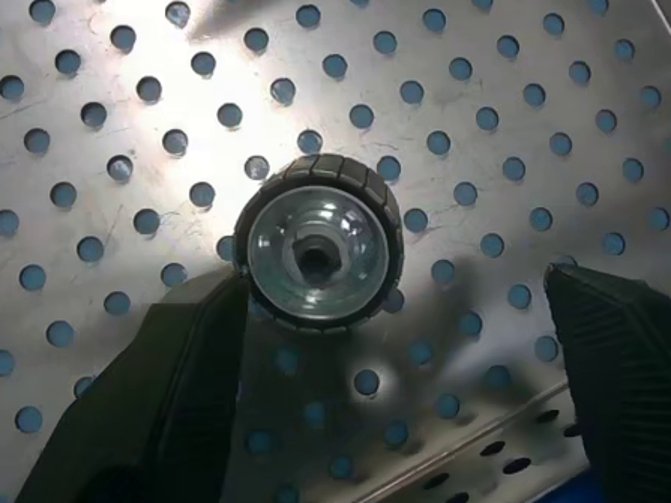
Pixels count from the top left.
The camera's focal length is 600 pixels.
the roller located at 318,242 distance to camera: 12 centimetres
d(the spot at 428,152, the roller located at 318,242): 5 centimetres
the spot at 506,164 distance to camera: 16 centimetres
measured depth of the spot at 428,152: 15 centimetres
